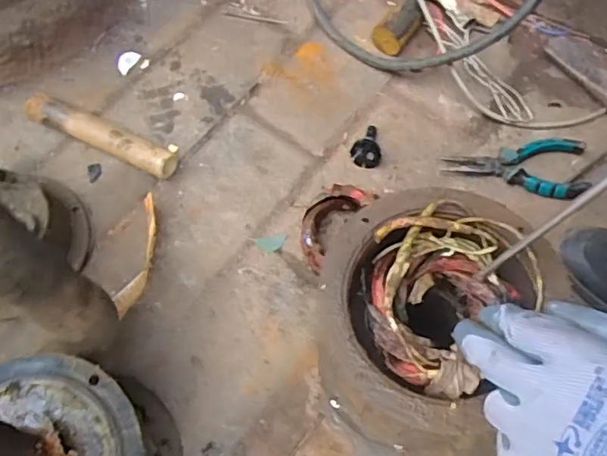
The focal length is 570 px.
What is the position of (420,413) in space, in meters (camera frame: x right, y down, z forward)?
(0.071, 0.112, 0.342)

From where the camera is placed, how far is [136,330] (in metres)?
0.566

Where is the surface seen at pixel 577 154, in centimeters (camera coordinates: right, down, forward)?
(31.5, -8.5, 65.1)

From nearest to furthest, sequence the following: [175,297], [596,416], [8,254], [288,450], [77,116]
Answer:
1. [596,416]
2. [8,254]
3. [288,450]
4. [175,297]
5. [77,116]

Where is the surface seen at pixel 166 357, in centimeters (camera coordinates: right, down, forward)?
(-13.5, 12.7, 55.6)

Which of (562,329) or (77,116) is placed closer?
(562,329)

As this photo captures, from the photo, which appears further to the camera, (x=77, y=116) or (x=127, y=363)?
(x=77, y=116)

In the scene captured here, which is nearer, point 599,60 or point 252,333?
point 252,333

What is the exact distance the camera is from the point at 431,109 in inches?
26.82

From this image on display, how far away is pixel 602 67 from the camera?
0.704m

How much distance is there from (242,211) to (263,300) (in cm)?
10.4

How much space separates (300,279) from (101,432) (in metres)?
0.252

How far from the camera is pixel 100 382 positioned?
16.49 inches

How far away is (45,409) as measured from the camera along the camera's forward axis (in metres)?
0.410

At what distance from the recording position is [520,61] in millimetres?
710

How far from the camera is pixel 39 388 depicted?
0.416 meters

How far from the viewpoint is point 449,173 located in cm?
63.7

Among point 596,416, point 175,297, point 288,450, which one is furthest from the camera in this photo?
point 175,297

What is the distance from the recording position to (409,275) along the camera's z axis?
15.66 inches

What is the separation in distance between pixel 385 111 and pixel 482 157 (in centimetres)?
12.6

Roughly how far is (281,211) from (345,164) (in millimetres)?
94

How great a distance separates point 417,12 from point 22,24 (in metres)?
0.464

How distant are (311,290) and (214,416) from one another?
0.154 metres
